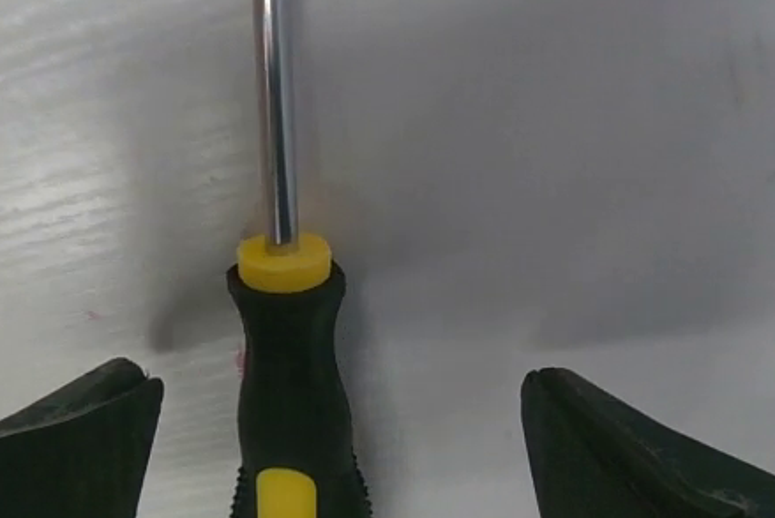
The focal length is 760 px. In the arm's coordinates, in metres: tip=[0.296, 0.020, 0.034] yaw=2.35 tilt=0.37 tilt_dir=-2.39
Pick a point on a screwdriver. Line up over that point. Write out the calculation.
Screwdriver: at (302, 508)
Spot straight below the gripper: (337, 369)
Offset right in the picture ≈ -0.007 m
Offset up in the picture ≈ -0.027 m
Picture right, in the arm's axes = (cos(yaw), sin(yaw)) = (cos(2.35), sin(2.35)) = (-0.703, 0.711)
Picture up, in the arm's axes = (-sin(yaw), cos(yaw)) = (-0.711, -0.703)
Move = offset right × picture right + offset up × picture up = -0.007 × (-0.703, 0.711) + (-0.027) × (-0.711, -0.703) = (0.024, 0.014) m
Target = tip + move = (0.296, 0.020) + (0.024, 0.014) = (0.320, 0.034) m
Distance to move = √(0.024² + 0.014²) = 0.028 m
Lined up before moving (within 0.02 m)? 0.028 ≥ 0.02, so no
